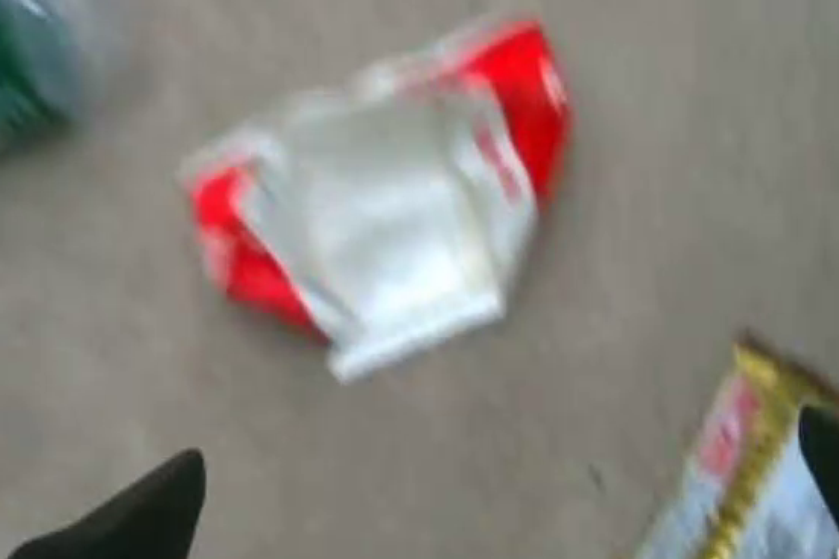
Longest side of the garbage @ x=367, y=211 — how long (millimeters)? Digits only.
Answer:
141
